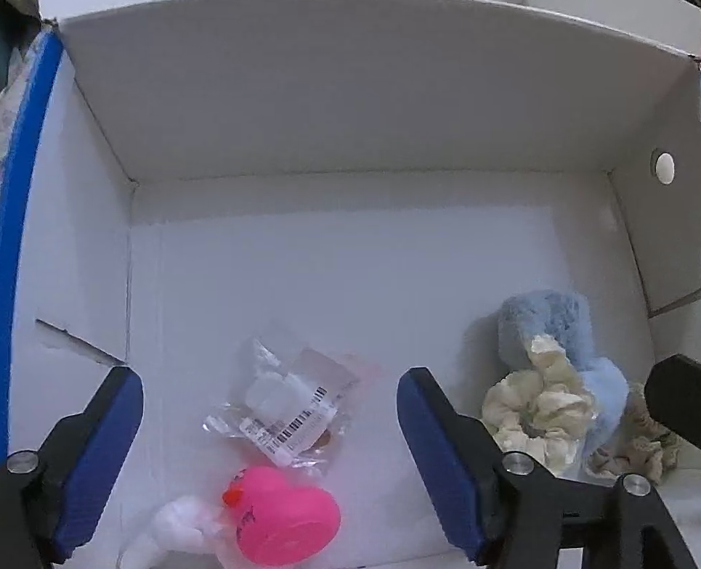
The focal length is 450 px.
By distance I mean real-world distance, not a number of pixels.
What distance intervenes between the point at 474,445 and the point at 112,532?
0.17 m

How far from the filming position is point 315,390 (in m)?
0.20

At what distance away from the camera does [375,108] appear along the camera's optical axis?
0.673ft

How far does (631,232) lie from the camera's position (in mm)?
271

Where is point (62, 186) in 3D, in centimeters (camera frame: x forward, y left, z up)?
(13.7, 10.5, 3.5)

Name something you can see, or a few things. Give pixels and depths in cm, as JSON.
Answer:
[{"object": "barcode label", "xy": [296, 405], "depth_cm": 19.8}, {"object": "pink heart-shaped toy", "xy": [286, 521], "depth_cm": 15.7}, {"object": "white cardboard box", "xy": [347, 108], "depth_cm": 20.2}]

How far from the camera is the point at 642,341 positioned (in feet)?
0.82

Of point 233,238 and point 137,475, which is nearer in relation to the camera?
point 137,475

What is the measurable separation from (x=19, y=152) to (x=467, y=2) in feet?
0.57

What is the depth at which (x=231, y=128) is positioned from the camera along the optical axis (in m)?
0.20

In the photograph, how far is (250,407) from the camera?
0.639 ft

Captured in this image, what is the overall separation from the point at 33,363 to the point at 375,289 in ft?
0.55

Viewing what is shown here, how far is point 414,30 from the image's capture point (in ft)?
0.53

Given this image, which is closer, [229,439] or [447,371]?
[229,439]

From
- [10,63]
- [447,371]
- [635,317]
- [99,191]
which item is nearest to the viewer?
[99,191]

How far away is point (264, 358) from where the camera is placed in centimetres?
21.6

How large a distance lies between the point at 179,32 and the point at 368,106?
0.315 feet

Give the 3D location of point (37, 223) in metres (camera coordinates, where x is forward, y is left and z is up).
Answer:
(0.117, 0.099, 0.018)
